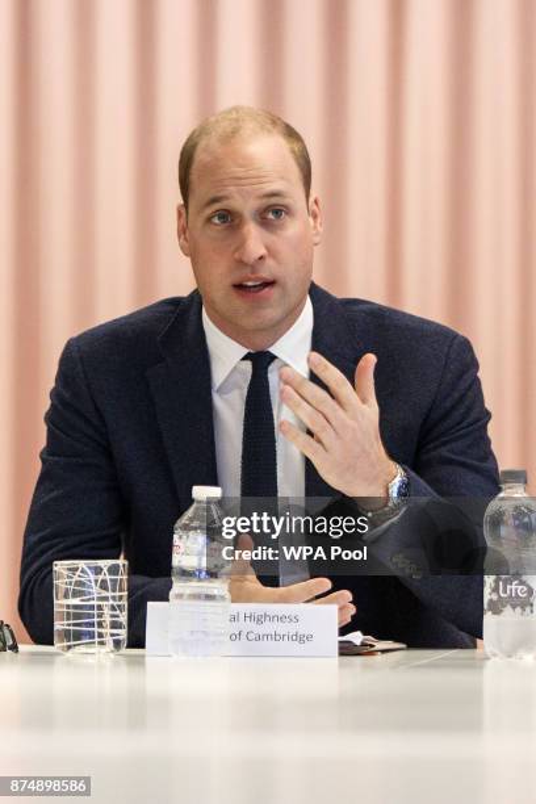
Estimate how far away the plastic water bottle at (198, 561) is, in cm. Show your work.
Edge pixels: (202, 485), (197, 656)
Real size: about 18.4 cm
Size in pixels = sqrt((202 - 197)^2 + (656 - 485)^2) = 171 px
Focal length: about 4900 px
Depth = focal length * real size / size in pixels = 4900 * 18.4 / 171 = 527.3 cm
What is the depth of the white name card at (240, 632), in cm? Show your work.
Edge pixels: (145, 629), (338, 632)
Real size: about 20.6 cm
Size in pixels = sqrt((338 - 145)^2 + (632 - 629)^2) = 193 px
Depth = focal length * real size / size in pixels = 4900 * 20.6 / 193 = 523.0 cm
